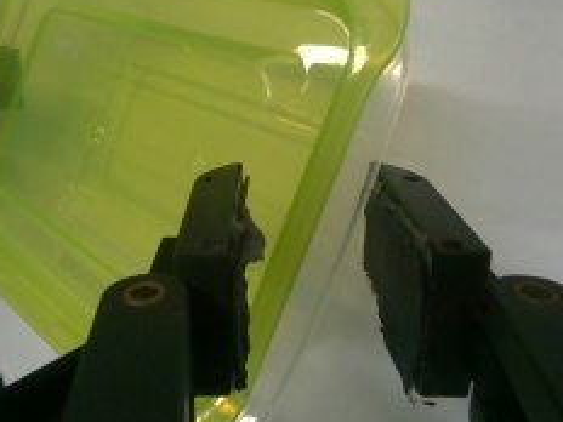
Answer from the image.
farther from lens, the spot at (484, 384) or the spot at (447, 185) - The spot at (447, 185)
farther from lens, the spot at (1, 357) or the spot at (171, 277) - The spot at (1, 357)
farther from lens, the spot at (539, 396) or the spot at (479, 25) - The spot at (479, 25)
